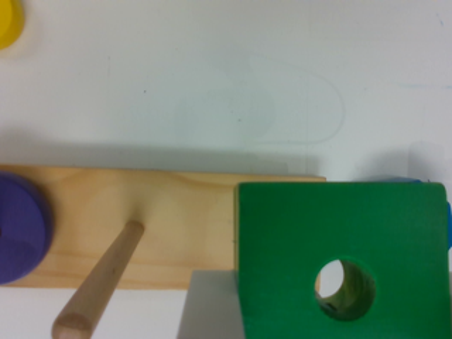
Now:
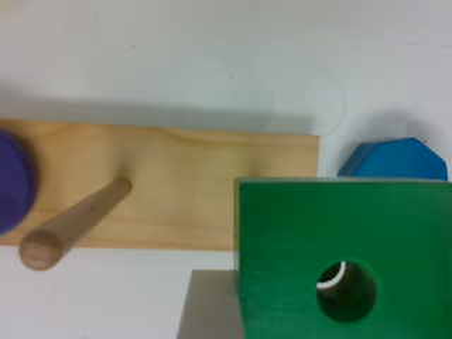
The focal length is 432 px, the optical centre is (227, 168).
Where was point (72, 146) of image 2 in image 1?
[87, 190]
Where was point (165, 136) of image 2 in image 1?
[177, 180]
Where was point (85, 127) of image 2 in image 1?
[99, 173]
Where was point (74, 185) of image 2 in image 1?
[88, 229]
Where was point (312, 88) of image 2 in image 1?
[318, 129]
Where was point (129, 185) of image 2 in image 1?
[142, 229]
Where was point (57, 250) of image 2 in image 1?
[87, 332]
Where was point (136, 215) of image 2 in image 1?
[148, 256]
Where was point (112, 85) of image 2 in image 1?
[124, 129]
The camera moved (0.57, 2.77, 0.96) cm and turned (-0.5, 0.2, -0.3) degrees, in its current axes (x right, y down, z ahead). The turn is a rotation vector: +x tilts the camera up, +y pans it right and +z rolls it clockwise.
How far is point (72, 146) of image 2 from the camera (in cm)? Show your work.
In image 1: (87, 190)
Lens distortion: small
Corrected for the turn = (87, 190) rotated by (0.5, -0.2, 0.3) degrees = (85, 186)
Shift in y = 186 − 146 = 40 px
Pixels from centre = 186 − 168 = 18 px
Depth = (focal length × move down − pixels from centre × move ahead) / shift = (432 × 2.77 − 18 × 0.96) / 40 = (1196.64 − 17.28) / 40 = 1179.36 / 40 = 29.5 cm
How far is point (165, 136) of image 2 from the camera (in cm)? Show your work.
In image 1: (177, 180)
Lens distortion: small
Corrected for the turn = (177, 180) rotated by (0.5, -0.2, 0.3) degrees = (175, 176)
Shift in y = 176 − 136 = 40 px
Pixels from centre = 176 − 168 = 8 px
Depth = (focal length × move down − pixels from centre × move ahead) / shift = (432 × 2.77 − 8 × 0.96) / 40 = (1196.64 − 7.68) / 40 = 1188.96 / 40 = 29.7 cm
